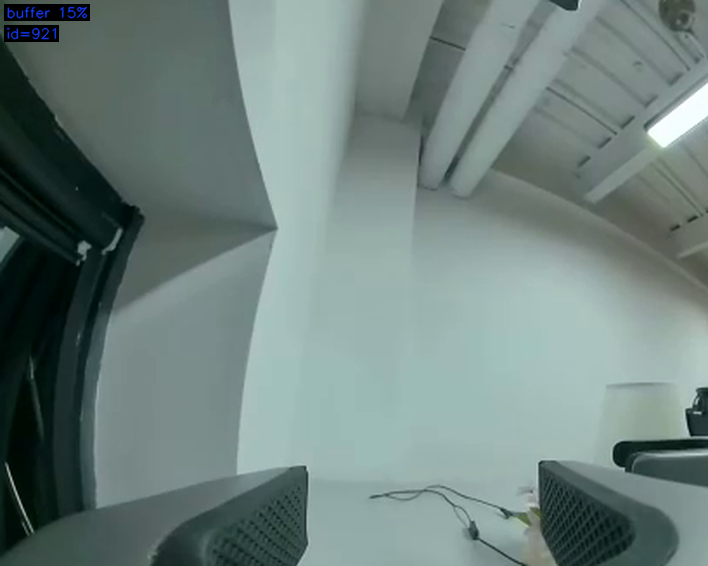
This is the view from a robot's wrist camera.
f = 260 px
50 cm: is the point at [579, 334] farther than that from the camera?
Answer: Yes.
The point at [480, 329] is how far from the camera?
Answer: 122.4 cm.
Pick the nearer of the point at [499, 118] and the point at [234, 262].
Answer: The point at [234, 262].
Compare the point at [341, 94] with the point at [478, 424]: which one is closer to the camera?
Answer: The point at [341, 94].
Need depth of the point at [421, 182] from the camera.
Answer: 157.7 cm.
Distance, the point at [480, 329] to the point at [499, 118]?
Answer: 107.7 cm.
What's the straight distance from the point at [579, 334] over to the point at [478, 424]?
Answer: 93.5 cm.
